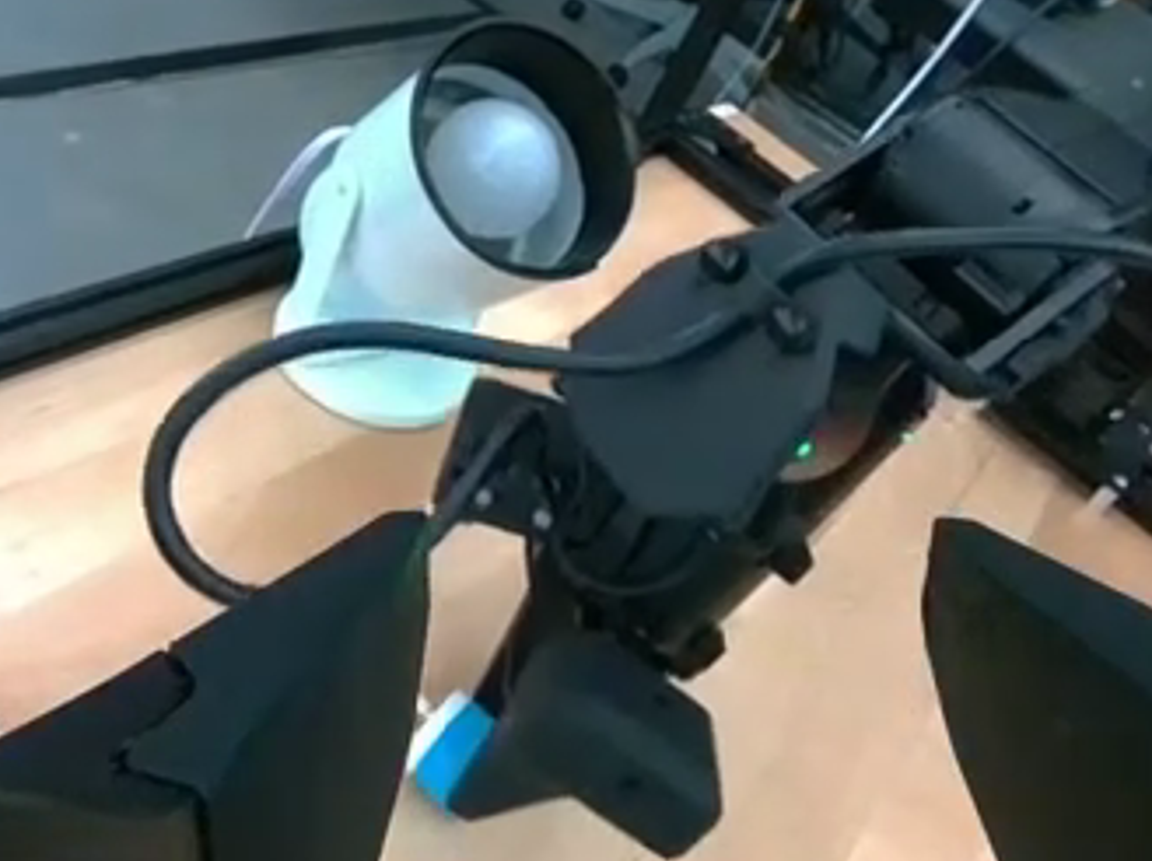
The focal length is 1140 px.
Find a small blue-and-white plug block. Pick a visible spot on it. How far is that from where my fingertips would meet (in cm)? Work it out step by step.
Where the fingertips would meet: pixel (672, 562), depth ~ 11.0 cm
Small blue-and-white plug block: pixel (460, 722), depth ~ 40.6 cm
Ahead = object depth - fingertip depth = 40.6 - 11.0 = 29.6 cm
Right of the fingertips ~ -4.8 cm
Down from the fingertips ~ 11.0 cm
Distance = sqrt(ahead**2 + right**2 + down**2) = sqrt(29.6**2 + (-4.8)**2 + 11.0**2) = 31.9 cm
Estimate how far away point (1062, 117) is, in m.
0.362
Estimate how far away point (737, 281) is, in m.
0.287
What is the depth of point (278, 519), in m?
0.478
